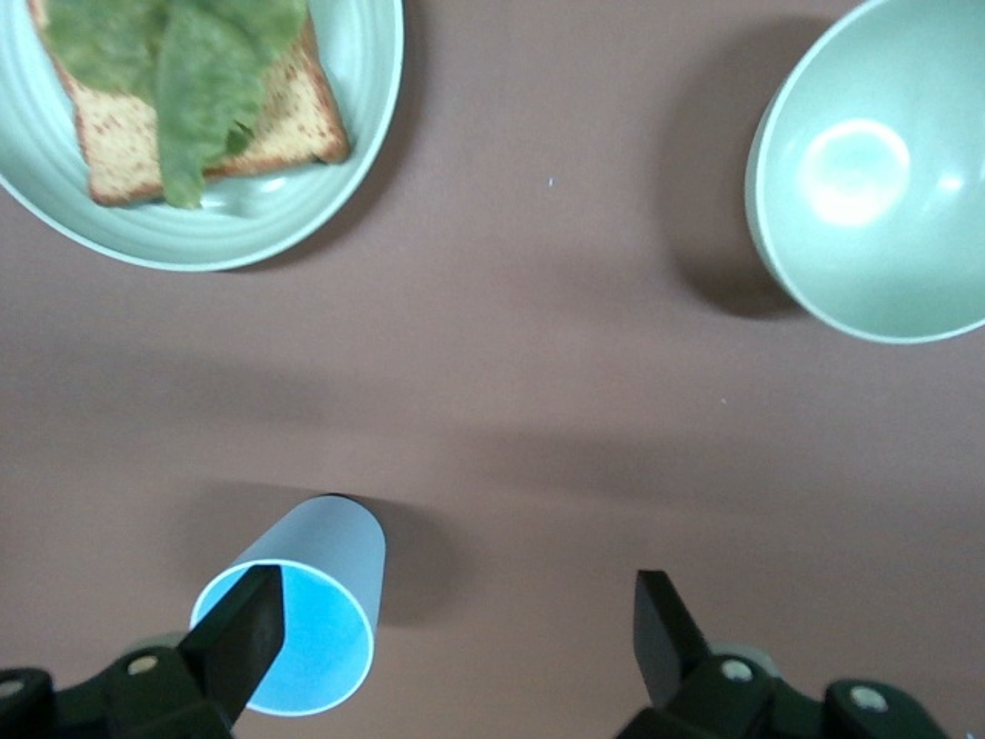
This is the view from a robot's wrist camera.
### To push the pale green bowl at (867, 170) off the nearer of the photo's left and right edges, which side of it do I poke, left or right?
1: left 2: right
1

### With columns numbered from the right edge, is the column shift that would bring the pale green bowl at (867, 170) to the centre positive or negative?
1: positive 2: negative
1

